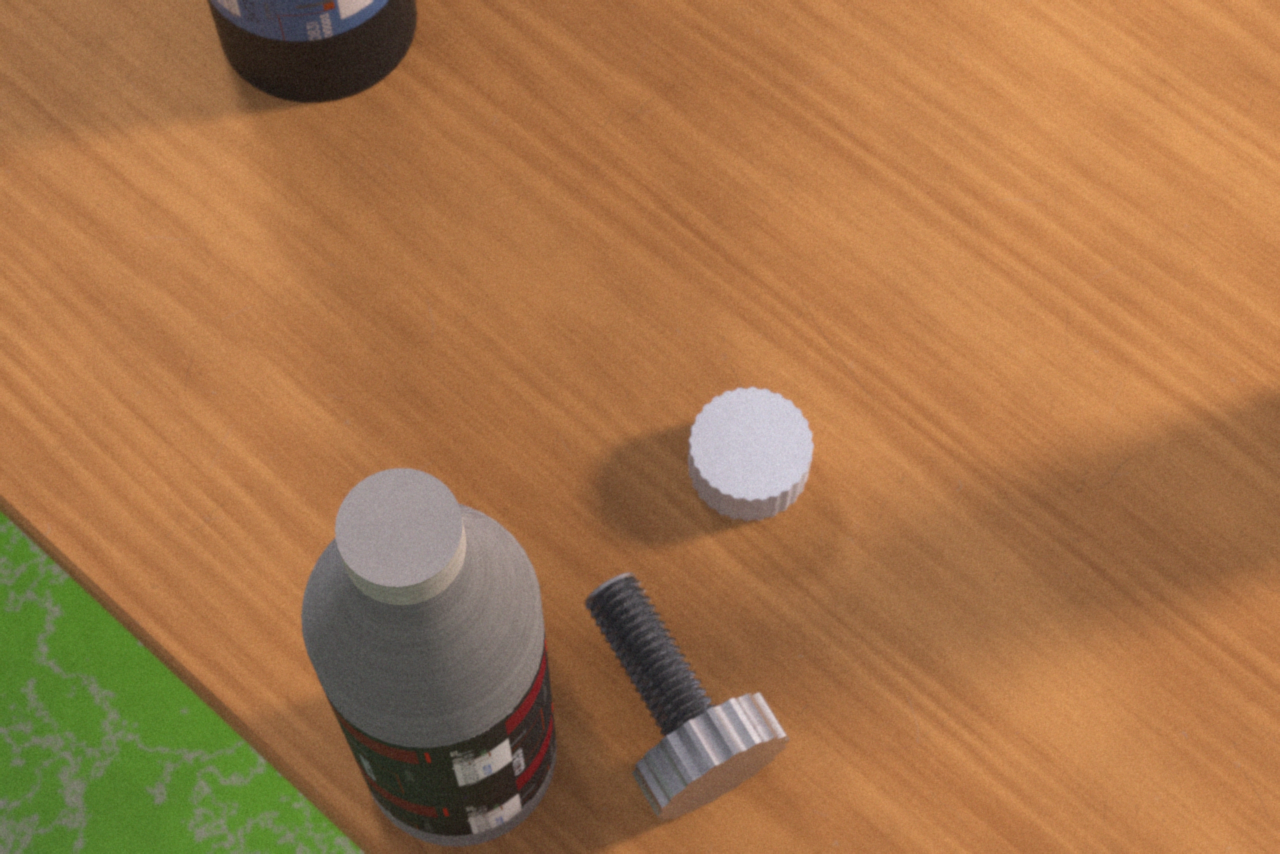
Is the bottle seen at (434,659) further back in the scene than the cap seen at (750,453)? True or false? Answer: False
Depth of the point at (1235,162) from the viewer? Answer: 753 mm
Has the bolt seen at (679,707) got more than 300 mm of space between it and the camera? True or false? Answer: True
